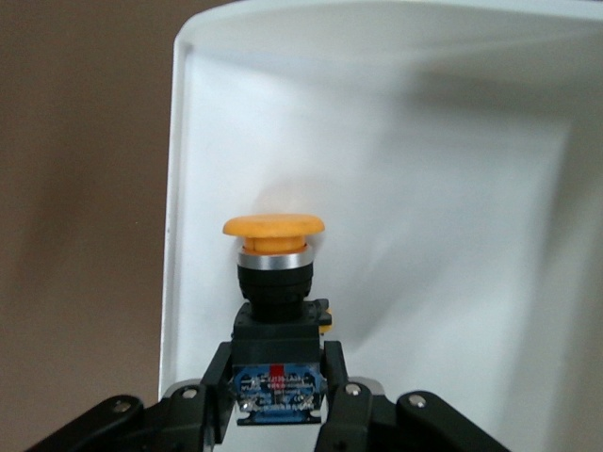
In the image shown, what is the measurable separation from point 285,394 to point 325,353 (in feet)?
0.075

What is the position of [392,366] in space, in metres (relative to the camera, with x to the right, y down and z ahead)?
(0.046, 0.072, 0.188)

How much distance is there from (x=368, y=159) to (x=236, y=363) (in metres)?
0.106

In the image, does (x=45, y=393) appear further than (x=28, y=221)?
Yes

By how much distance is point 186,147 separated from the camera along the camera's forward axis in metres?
0.167

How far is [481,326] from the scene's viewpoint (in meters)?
0.184

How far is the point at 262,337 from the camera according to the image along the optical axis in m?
0.131

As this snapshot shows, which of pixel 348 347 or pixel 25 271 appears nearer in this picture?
pixel 348 347

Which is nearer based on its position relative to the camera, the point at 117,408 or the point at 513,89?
the point at 117,408

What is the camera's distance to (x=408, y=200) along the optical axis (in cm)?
17.4

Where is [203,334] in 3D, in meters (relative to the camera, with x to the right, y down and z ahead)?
(-0.051, 0.055, 0.186)

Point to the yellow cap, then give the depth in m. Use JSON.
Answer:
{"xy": [273, 227], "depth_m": 0.133}

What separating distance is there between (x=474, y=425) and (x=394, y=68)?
0.142 metres

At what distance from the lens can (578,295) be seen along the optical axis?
0.176 m

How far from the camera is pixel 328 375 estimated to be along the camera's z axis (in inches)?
5.15

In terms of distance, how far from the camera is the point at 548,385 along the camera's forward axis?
18.9 centimetres

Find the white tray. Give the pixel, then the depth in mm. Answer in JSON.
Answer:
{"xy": [452, 188], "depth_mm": 172}

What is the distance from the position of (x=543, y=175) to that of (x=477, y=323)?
79 mm

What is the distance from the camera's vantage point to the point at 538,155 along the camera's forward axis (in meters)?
0.170
